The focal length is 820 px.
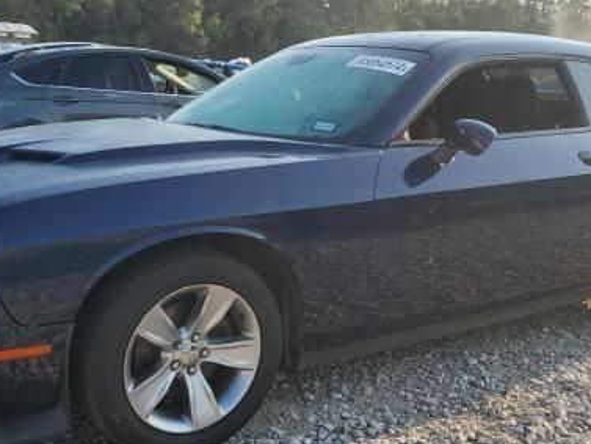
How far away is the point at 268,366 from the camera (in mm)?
3087

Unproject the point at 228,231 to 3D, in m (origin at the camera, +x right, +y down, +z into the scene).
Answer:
(-0.24, 0.03, 2.89)

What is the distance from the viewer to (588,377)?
3.87 meters

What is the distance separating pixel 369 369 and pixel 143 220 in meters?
1.57

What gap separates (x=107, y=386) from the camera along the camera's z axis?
2.70 m

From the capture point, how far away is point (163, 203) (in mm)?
2786

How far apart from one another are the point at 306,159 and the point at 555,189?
1.38m

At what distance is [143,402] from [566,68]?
2.81 metres

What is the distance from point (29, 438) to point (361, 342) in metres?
1.39

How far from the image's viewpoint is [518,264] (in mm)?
3799

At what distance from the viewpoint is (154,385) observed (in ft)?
9.32

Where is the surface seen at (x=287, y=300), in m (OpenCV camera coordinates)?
(-0.03, 0.30, 3.16)

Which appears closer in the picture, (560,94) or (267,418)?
(267,418)

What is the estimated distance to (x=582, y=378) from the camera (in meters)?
3.85

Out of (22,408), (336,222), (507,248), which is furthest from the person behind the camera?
(507,248)

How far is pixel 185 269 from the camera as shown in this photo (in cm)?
280

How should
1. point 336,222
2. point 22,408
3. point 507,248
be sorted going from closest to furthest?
point 22,408 → point 336,222 → point 507,248

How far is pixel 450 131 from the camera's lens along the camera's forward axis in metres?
3.48

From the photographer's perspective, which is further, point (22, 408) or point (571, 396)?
point (571, 396)

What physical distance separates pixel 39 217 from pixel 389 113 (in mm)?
1535

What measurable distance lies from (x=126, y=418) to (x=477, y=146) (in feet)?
5.80

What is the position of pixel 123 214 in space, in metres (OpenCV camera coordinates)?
(-0.56, -0.02, 2.70)
